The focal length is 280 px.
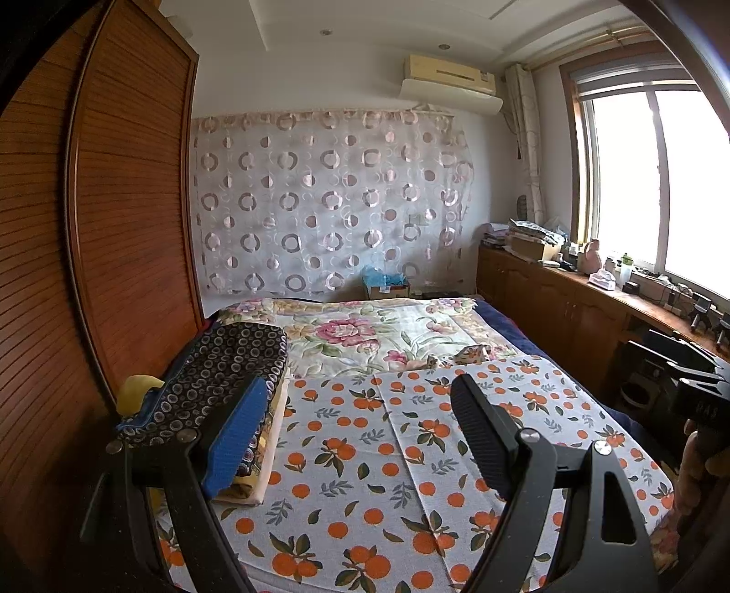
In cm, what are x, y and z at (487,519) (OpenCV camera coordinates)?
(13.4, 22.0, 20.6)

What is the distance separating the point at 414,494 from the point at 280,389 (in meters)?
0.232

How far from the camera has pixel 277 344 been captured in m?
0.423

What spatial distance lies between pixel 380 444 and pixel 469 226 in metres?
2.201

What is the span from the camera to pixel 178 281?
0.976 m

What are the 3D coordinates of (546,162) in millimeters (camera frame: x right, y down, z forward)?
(1492, -1140, 1636)

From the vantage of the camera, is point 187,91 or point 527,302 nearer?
point 187,91

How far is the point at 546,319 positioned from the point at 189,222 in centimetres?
206.2

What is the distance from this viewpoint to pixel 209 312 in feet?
6.793

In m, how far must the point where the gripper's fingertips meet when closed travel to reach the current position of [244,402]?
0.056

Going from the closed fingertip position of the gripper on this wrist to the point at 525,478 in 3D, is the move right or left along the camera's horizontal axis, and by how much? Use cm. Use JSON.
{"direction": "right", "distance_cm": 4.4}

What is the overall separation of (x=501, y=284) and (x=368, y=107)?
5.514 ft

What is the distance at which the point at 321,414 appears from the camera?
387 mm

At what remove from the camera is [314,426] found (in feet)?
1.190

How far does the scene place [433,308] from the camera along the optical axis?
144.7cm

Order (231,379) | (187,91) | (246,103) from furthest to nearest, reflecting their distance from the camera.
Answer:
(246,103) → (187,91) → (231,379)

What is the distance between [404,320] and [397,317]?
4.8 cm

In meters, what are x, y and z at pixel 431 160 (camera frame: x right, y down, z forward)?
(0.571, -1.130, 1.919)

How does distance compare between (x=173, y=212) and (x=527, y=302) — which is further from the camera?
(x=527, y=302)

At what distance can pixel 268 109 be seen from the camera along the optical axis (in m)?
1.633

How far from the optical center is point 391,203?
201.6 cm

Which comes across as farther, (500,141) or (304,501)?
(500,141)

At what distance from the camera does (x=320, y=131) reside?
1.750 m

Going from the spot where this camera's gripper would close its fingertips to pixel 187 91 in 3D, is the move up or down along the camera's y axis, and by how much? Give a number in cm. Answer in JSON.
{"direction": "up", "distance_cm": 96.0}

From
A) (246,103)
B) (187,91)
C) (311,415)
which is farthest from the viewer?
(246,103)

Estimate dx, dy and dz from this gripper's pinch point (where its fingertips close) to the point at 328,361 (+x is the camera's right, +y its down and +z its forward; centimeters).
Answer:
(-10.3, 16.0, 86.7)

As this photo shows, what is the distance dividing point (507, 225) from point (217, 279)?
2.484 meters
